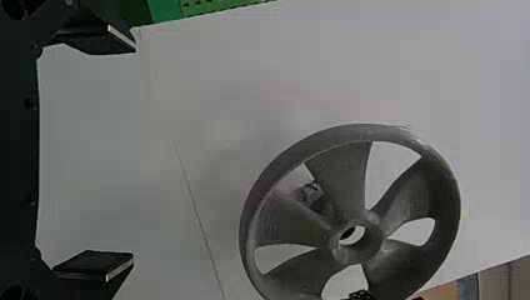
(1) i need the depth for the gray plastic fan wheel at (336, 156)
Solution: 31.2 cm
